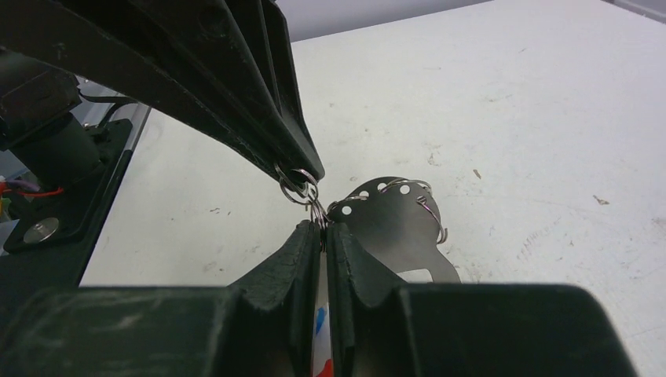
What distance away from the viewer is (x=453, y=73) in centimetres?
42.9

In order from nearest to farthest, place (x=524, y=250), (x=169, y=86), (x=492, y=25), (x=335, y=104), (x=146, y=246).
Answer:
(x=169, y=86) < (x=524, y=250) < (x=146, y=246) < (x=335, y=104) < (x=492, y=25)

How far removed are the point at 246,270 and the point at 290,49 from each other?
17.1cm

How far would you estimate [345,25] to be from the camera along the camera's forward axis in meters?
0.591

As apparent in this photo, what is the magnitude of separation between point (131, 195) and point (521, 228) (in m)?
0.358

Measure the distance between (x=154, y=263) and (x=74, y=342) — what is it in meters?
0.280

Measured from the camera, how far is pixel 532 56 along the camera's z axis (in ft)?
1.420

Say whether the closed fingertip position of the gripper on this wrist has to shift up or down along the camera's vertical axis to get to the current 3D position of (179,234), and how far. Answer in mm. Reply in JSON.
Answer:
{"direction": "down", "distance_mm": 22}

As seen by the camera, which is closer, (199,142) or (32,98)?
(32,98)

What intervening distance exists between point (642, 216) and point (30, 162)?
52.7 centimetres

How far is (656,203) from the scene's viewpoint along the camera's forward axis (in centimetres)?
25.4

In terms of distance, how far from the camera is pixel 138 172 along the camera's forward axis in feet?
1.216

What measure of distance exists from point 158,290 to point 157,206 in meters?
0.329

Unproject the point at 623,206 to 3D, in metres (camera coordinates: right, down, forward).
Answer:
(0.223, 0.014, 0.256)

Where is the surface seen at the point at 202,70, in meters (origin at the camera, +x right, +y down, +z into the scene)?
(-0.041, -0.037, 0.107)

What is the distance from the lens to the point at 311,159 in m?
0.143

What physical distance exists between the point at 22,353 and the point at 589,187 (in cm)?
34.0

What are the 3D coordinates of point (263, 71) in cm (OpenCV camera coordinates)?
(-2.6, -4.5, 13.2)

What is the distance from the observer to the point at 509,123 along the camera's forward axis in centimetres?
34.4

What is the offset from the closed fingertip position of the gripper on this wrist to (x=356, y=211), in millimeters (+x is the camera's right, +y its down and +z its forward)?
(14, -8, 1)

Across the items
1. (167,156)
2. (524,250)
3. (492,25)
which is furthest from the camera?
(492,25)

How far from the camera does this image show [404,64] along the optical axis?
462 mm

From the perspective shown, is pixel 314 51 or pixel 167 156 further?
pixel 314 51

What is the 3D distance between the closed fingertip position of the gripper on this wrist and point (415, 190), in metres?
0.044

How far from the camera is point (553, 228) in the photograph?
250 millimetres

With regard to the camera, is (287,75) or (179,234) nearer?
(287,75)

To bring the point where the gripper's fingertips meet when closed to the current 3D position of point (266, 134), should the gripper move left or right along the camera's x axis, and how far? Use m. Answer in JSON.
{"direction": "left", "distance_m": 0.021}
